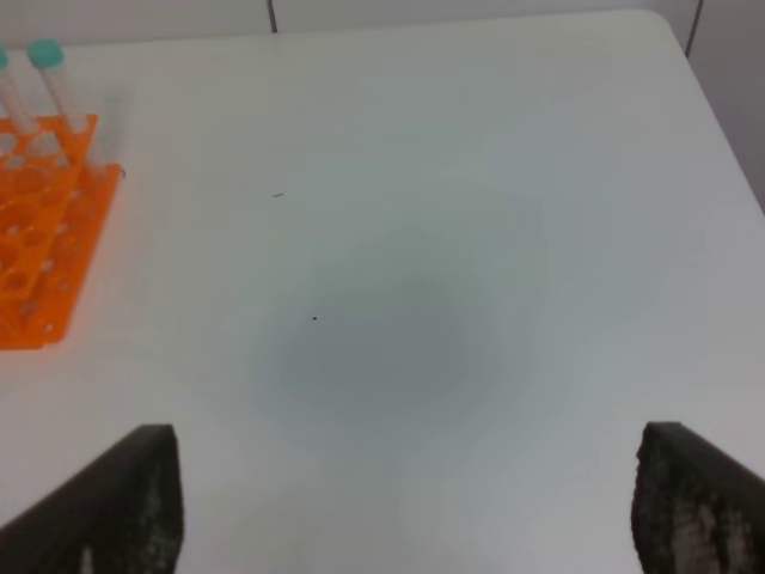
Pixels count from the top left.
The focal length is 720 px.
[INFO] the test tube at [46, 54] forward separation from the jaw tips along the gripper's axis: 39 cm
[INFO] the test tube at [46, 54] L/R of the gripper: left
